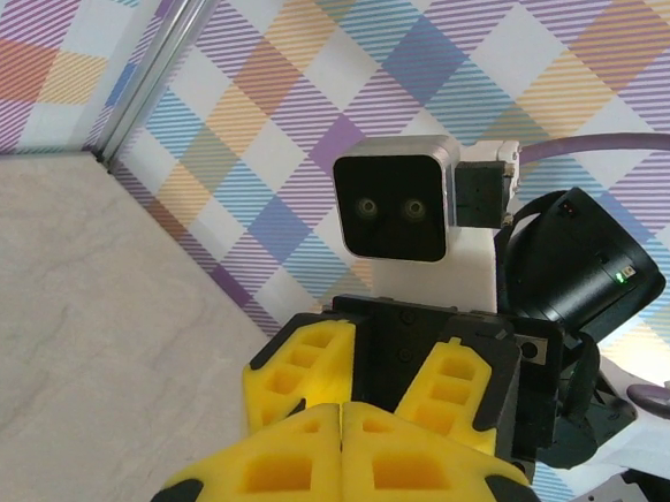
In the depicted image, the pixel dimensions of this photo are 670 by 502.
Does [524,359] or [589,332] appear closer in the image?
[524,359]

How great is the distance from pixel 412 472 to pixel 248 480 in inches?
1.01

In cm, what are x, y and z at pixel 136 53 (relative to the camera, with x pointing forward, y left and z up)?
(73.0, 32.1, 31.9)

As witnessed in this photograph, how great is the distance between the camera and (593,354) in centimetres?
23.5

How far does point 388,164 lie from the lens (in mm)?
159

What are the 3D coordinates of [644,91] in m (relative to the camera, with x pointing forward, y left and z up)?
(0.573, -0.396, 0.205)

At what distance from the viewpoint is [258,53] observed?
719 millimetres

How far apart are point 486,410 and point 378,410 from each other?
0.047m

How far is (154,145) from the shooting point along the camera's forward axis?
81.9 centimetres

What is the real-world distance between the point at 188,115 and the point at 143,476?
22.47 inches

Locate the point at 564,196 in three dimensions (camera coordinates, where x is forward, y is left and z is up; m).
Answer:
(0.225, -0.115, 0.027)

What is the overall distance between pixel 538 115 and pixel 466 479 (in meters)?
0.651

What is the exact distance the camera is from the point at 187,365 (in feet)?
1.968

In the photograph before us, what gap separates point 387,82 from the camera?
66.9 centimetres

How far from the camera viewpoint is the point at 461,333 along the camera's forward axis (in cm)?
14.9

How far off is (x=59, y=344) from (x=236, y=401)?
0.756 feet

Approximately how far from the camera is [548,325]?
6.40 inches

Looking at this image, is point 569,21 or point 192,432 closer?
point 192,432

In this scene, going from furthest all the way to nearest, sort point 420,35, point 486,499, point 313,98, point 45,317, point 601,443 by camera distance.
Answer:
point 313,98
point 420,35
point 45,317
point 601,443
point 486,499

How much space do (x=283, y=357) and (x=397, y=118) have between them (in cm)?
58.9

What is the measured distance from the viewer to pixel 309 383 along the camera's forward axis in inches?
5.25

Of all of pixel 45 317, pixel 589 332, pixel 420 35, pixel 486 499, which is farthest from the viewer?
pixel 420 35

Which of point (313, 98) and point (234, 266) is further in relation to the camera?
point (234, 266)
